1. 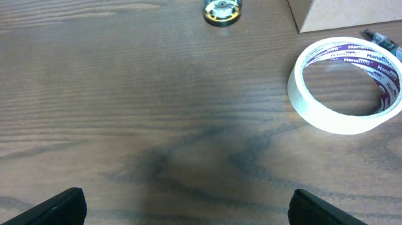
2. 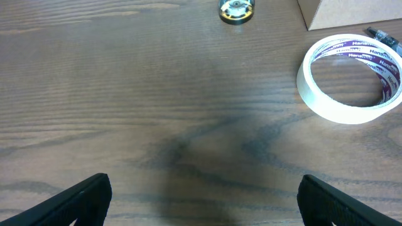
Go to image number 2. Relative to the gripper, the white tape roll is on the right.
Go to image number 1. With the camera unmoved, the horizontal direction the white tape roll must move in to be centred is left.
